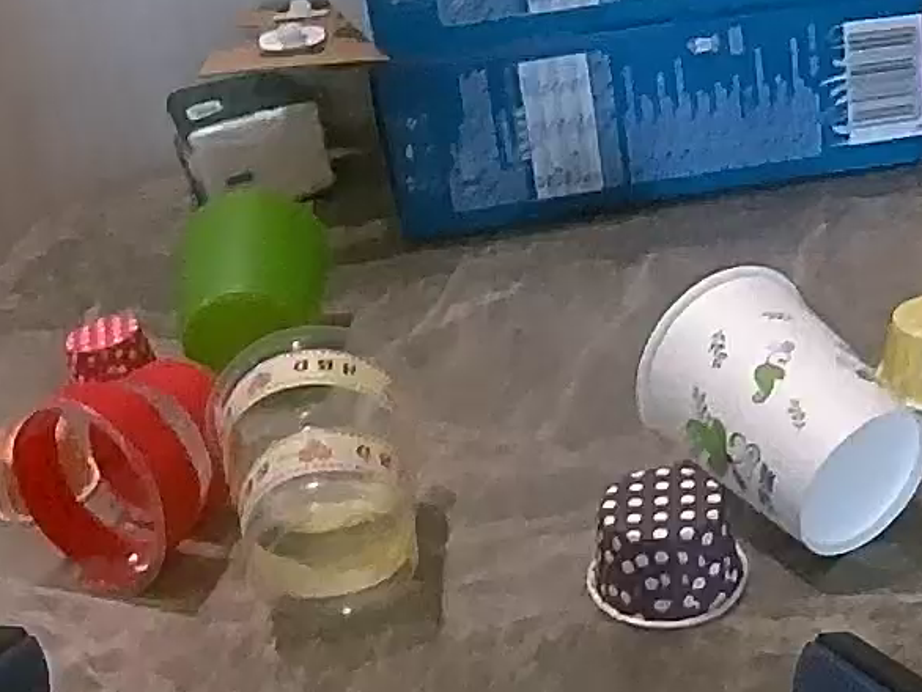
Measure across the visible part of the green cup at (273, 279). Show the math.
Real span ~ 6.4 cm
Edges: (178, 279), (326, 279)
Apparent span = 326 - 178 = 148 px
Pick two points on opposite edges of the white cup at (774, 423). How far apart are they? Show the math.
Real span ~ 5.6 cm
Edges: (727, 485), (839, 339)
Apparent span = sqrt((839 - 727)**2 + (485 - 339)**2) = 184 px
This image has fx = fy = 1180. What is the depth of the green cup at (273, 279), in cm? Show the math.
Depth = focal length * real span / apparent span = 1180 * 6.4 / 148 = 51.0 cm
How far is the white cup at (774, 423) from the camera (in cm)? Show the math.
Depth = focal length * real span / apparent span = 1180 * 5.6 / 184 = 35.9 cm
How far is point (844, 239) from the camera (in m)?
0.54
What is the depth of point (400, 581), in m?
0.37
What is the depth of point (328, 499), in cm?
34.5
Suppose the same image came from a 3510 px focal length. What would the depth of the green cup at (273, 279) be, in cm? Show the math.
Depth = focal length * real span / apparent span = 3510 * 6.4 / 148 = 151.8 cm
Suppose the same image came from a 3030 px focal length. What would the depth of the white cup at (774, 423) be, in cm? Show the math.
Depth = focal length * real span / apparent span = 3030 * 5.6 / 184 = 92.2 cm
